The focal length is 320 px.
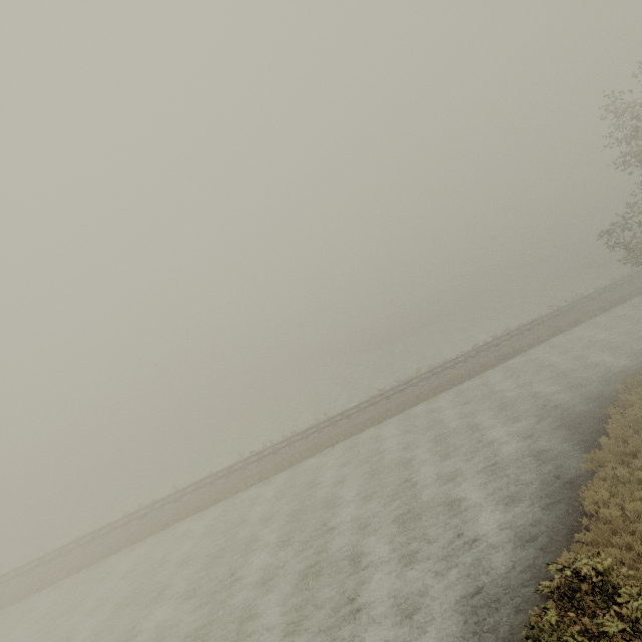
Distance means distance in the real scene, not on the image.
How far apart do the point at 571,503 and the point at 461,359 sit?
834 inches

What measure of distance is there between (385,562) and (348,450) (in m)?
11.6

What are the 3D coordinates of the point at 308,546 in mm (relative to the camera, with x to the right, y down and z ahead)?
(-637, 11433, 16297)

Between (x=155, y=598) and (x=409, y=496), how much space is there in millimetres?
14745

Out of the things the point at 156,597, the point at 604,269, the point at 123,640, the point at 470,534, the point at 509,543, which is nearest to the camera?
the point at 509,543

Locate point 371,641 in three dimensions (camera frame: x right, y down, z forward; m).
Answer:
(1.67, 10.55, 10.56)

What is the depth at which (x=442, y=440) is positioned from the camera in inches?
820

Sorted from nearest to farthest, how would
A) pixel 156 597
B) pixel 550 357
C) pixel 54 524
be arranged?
pixel 156 597
pixel 550 357
pixel 54 524

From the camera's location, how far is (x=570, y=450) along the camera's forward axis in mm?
15180

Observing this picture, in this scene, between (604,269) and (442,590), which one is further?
(604,269)

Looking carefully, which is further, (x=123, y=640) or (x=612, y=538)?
(x=123, y=640)

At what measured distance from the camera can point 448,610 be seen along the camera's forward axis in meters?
10.5

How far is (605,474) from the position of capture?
1255cm

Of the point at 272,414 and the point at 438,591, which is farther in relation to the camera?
the point at 272,414

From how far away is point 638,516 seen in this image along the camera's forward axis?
423 inches

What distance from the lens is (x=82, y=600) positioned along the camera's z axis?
2016 cm

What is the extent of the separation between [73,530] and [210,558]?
82.9 ft
